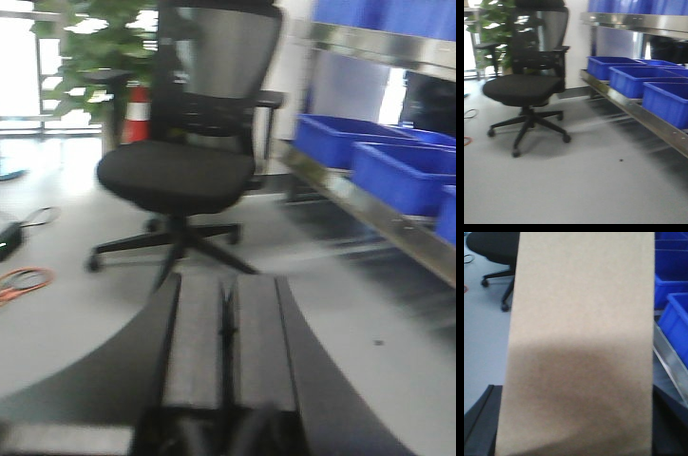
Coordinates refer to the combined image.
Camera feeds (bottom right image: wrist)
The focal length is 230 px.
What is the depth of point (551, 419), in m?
0.08
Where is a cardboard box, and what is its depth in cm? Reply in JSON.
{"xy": [581, 344], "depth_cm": 7.8}
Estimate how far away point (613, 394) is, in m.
0.08
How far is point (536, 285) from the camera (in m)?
0.08
